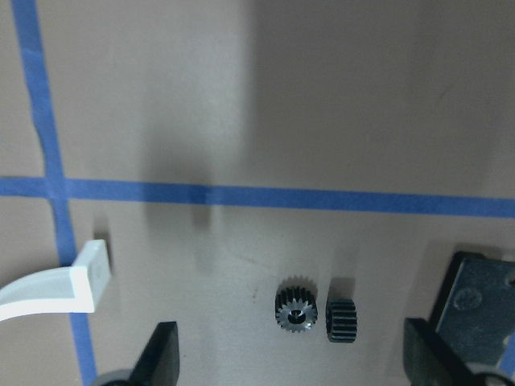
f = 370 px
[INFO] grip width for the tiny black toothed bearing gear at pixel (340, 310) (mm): 15
